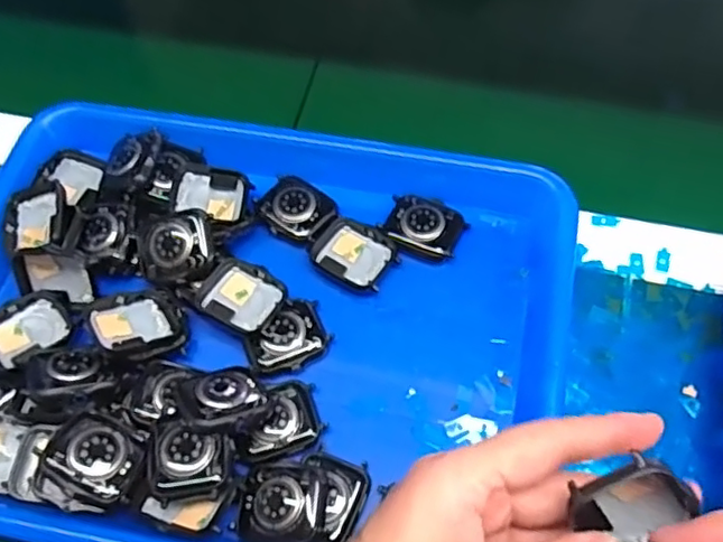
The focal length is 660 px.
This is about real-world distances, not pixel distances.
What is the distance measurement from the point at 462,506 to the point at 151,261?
232mm

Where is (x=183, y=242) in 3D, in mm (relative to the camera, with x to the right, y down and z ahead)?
(-97, -15, 364)

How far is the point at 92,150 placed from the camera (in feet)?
1.440

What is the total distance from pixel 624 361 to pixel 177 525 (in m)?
0.243

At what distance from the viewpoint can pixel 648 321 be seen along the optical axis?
366 millimetres

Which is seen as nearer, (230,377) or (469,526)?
(469,526)

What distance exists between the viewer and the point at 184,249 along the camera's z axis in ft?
1.192

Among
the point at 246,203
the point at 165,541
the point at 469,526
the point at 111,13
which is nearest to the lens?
the point at 469,526

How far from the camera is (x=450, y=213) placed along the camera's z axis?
1.273ft

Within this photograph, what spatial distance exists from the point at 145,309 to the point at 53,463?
94 mm

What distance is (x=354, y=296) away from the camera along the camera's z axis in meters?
0.372

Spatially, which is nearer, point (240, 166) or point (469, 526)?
point (469, 526)

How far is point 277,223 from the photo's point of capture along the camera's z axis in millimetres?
394

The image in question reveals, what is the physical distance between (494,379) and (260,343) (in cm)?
12.6

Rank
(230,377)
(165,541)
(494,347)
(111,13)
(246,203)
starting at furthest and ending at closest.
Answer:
(111,13) → (246,203) → (494,347) → (230,377) → (165,541)

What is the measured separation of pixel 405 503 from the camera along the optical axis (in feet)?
0.685

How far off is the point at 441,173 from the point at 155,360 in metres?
0.195

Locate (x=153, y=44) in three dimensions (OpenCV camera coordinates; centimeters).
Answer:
(-68.2, -73.8, 224.8)

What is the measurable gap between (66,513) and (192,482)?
2.48 inches

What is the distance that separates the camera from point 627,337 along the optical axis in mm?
361

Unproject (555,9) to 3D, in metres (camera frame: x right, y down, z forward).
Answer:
(0.330, -0.441, 1.146)

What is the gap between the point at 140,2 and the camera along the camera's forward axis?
86.89 inches

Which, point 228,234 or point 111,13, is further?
point 111,13
